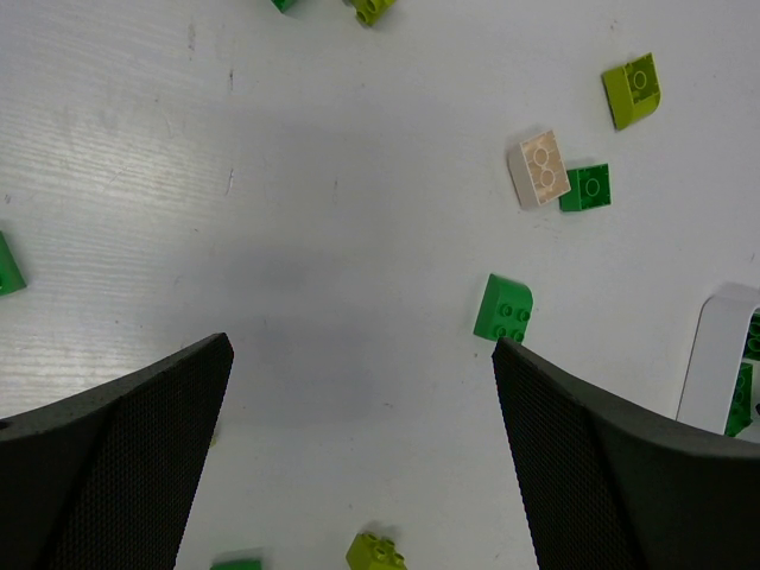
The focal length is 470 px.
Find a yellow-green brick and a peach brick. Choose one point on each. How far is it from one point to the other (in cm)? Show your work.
Yellow-green brick: at (377, 552), depth ≈ 31.5 cm
Peach brick: at (537, 170), depth ≈ 32.5 cm
Gap in the image plane ≈ 28.6 cm
Depth gap = 32.5 - 31.5 = 1.0 cm
Total distance = √(gap in the image plane² + depth gap²) = √(28.6² + 1.0²) = 28.6 cm
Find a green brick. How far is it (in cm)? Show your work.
Pixel: (505, 306)
Edges: (496, 341), (513, 280)
Size in pixels = √((513 - 496)² + (341 - 280)²) = 63 px
Real size ≈ 4.6 cm
Depth = focal length × real size / size in pixels = 470 × 4.6 / 63 = 34.3 cm
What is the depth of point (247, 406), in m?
0.292
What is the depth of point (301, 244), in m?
0.291
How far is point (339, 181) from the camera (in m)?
0.295
